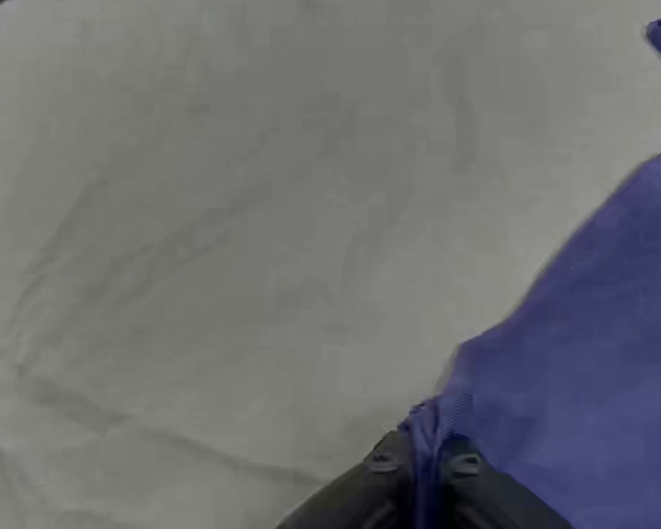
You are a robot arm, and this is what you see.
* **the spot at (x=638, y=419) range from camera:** 5 in
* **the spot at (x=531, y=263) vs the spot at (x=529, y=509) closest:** The spot at (x=529, y=509)
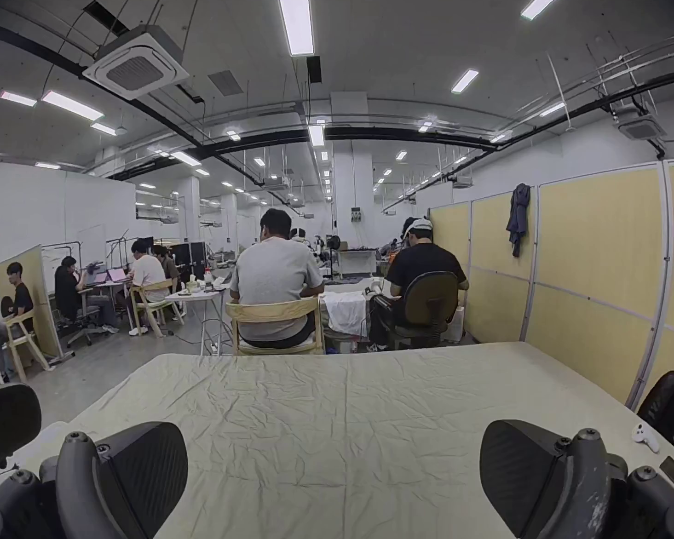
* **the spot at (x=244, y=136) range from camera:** 242 in
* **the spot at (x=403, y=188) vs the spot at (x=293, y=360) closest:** The spot at (x=293, y=360)
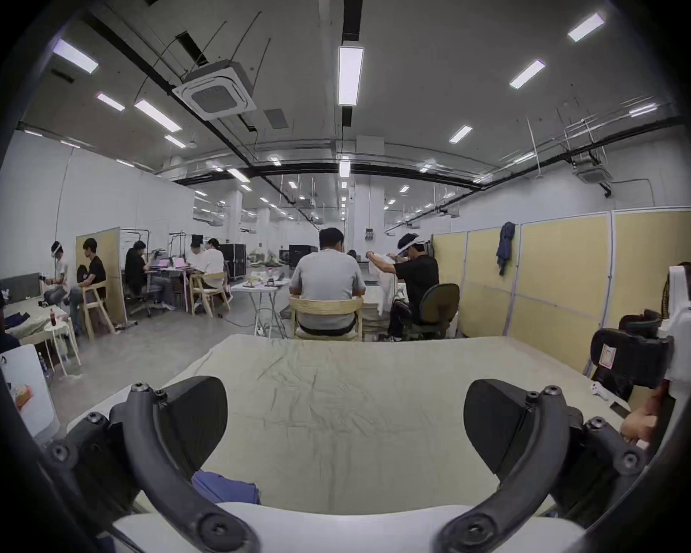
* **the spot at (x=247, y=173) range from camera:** 226 in
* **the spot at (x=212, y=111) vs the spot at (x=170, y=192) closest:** The spot at (x=212, y=111)
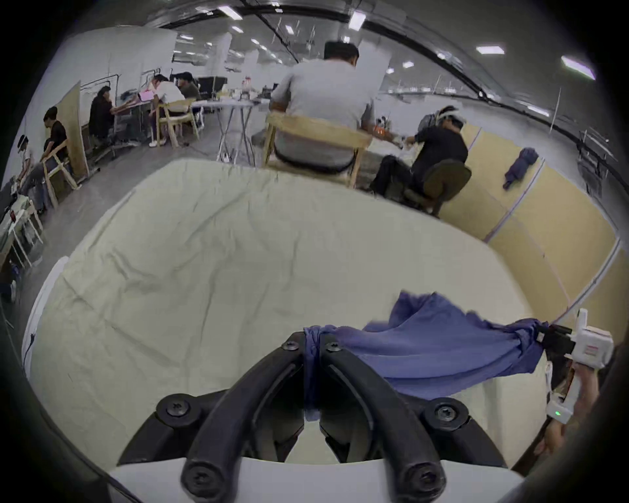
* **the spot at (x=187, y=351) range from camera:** 8 in
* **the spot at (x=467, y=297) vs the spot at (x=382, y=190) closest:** The spot at (x=467, y=297)
